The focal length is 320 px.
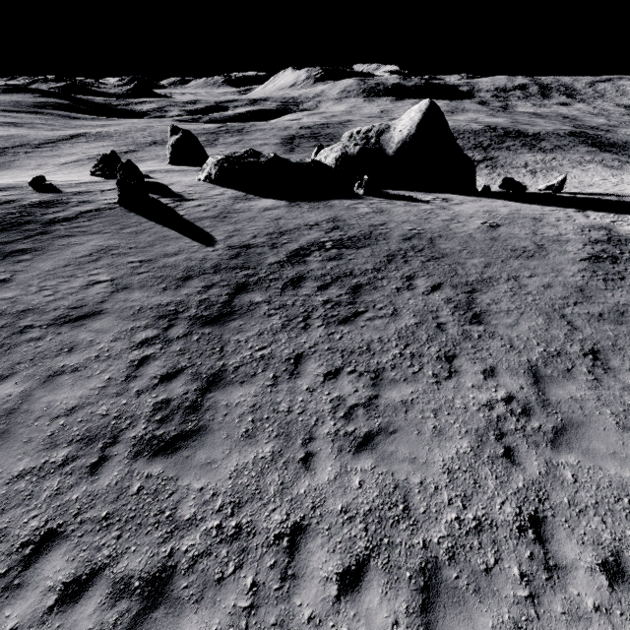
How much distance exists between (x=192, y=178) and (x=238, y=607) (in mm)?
29811

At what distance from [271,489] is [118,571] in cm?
253

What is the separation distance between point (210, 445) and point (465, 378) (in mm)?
6292

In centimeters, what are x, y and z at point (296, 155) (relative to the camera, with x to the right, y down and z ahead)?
(-296, -2603, 5125)

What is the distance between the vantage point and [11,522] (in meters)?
5.39

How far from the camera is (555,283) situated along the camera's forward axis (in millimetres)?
11734

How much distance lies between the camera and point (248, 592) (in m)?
4.68

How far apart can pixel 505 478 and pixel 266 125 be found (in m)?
83.0

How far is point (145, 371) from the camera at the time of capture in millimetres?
8102

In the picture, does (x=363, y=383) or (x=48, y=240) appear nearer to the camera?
(x=363, y=383)

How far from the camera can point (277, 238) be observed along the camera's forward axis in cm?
1443

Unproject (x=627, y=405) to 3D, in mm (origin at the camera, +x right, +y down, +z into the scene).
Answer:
(7372, 2124, 7430)

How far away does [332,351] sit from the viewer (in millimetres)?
8758

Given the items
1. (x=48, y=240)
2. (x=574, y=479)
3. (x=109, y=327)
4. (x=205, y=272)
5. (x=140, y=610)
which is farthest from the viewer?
(x=48, y=240)

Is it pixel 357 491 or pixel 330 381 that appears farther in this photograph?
pixel 330 381

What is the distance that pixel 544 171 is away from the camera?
156 feet

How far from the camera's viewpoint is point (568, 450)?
6508 millimetres

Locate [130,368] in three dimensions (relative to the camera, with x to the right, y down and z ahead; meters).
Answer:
(-4.78, 1.39, 8.16)

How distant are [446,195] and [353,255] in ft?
45.3

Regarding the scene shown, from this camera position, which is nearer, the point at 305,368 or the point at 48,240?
the point at 305,368

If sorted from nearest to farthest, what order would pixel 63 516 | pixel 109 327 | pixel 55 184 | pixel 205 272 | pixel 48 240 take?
pixel 63 516 → pixel 109 327 → pixel 205 272 → pixel 48 240 → pixel 55 184

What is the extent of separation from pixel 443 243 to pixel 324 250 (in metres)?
5.55

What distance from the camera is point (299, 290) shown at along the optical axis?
36.5 feet
